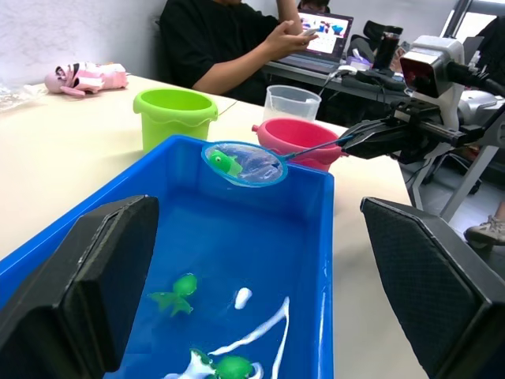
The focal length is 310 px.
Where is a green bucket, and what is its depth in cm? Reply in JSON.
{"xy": [170, 110], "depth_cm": 39.3}
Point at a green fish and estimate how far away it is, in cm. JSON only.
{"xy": [223, 162], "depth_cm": 27.7}
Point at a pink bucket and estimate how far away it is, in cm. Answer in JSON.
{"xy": [297, 132], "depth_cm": 46.0}
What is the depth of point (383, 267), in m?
0.086
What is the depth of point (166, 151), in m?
0.336
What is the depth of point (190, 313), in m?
0.239
